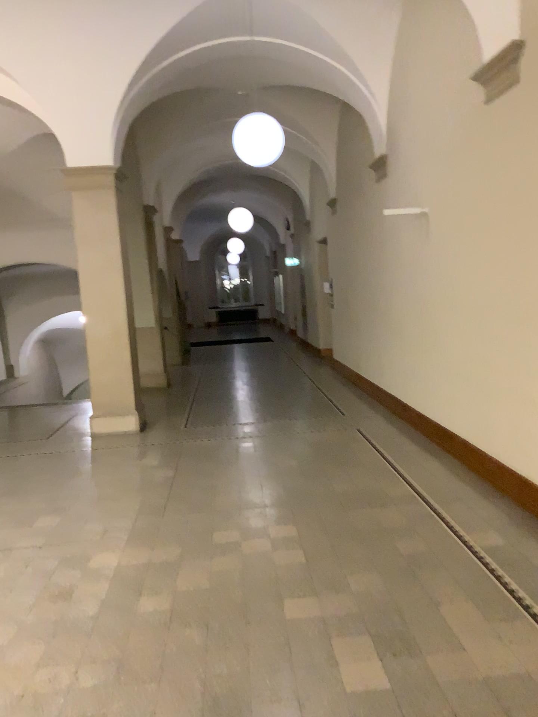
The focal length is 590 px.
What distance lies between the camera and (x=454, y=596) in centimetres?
318

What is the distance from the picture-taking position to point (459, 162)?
4.84 metres

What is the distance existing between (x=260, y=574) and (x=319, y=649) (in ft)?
2.66

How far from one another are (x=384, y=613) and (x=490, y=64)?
11.9 feet

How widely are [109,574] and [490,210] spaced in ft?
12.2

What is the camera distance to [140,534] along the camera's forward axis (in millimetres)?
4199

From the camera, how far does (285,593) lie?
10.9 ft

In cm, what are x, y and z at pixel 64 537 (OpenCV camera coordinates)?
(-144, 133, 422)

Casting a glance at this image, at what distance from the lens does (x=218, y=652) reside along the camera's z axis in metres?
2.82

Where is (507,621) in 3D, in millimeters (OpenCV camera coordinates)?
(1183, 1341, 2936)

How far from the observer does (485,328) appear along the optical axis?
472 cm

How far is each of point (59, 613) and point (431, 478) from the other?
3.03 metres

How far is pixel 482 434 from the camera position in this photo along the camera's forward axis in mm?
4906

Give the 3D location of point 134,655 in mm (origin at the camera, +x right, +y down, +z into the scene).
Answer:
(-636, 1454, 2832)

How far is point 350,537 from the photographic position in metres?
3.96

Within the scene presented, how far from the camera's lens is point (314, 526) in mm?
4180
